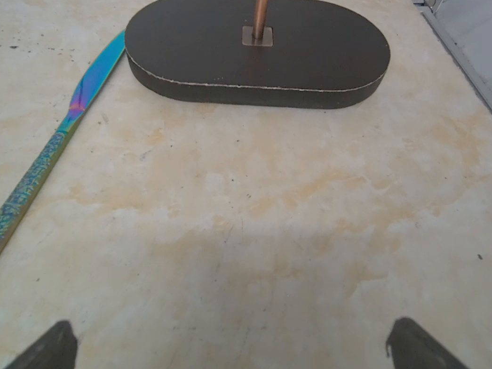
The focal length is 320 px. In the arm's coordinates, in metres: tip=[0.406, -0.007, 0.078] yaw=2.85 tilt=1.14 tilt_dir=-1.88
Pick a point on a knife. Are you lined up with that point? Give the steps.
Knife: pixel (25, 188)
Going straight down, the gripper lands at: (230, 356)
Error right in the picture ≈ -0.121 m
Error up in the picture ≈ 0.075 m
Picture right, in the arm's axes = (cos(yaw), sin(yaw)) = (cos(2.85), sin(2.85)) = (-0.958, 0.287)
Picture up, in the arm's axes = (-sin(yaw), cos(yaw)) = (-0.287, -0.958)
Move = error right · picture right + error up · picture up = -0.121 · (-0.958, 0.287) + 0.075 · (-0.287, -0.958) = (0.094, -0.107) m
Target = tip + move = (0.406, -0.007) + (0.094, -0.107) = (0.500, -0.114) m
Distance to move = √(0.094² + (-0.107)²) = 0.142 m
Lined up (within 0.02 m)? 0.142 ≥ 0.02, so no
